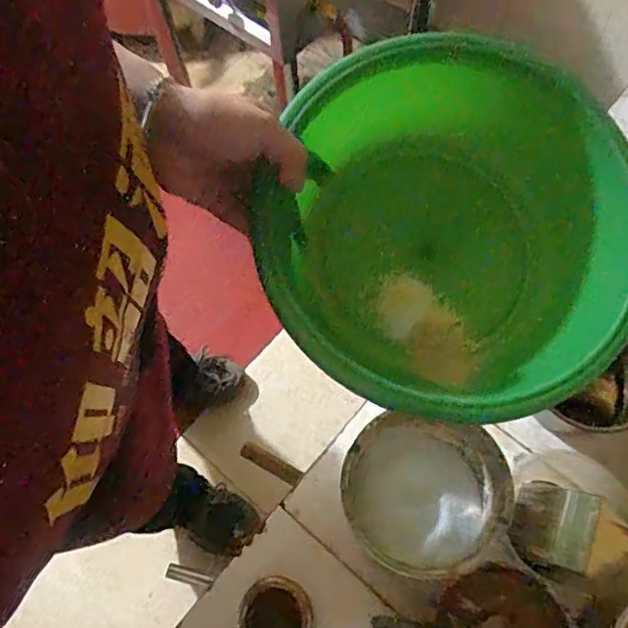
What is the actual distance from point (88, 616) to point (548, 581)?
0.962 metres

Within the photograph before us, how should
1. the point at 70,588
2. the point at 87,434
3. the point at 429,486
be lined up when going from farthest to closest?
the point at 70,588
the point at 429,486
the point at 87,434

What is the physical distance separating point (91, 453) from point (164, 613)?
82.1cm

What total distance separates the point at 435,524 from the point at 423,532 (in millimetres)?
14

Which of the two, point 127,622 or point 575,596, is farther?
point 127,622

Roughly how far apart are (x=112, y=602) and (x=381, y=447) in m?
0.835

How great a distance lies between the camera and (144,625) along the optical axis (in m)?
1.102

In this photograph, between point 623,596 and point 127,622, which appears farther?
point 127,622

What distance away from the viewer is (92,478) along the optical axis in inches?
17.32

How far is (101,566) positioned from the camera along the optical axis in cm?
110.3

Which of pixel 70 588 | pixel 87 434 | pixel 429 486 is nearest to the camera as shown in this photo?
pixel 87 434

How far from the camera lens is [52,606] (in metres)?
1.096

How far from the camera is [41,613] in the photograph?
109.2 centimetres

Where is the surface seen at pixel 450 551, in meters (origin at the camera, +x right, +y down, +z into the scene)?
(0.120, 0.208, 0.505)

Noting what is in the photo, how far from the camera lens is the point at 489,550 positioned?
1.613 feet

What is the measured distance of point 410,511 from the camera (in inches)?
20.67

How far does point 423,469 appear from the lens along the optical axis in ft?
1.726

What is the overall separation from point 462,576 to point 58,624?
3.075 ft

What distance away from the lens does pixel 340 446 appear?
22.37 inches

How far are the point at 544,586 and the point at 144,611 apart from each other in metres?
0.889

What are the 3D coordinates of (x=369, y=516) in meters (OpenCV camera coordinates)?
(0.052, 0.190, 0.537)

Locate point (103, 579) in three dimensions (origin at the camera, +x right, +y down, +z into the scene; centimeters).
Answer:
(-40.5, 51.0, 110.3)

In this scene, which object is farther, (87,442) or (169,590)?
(169,590)
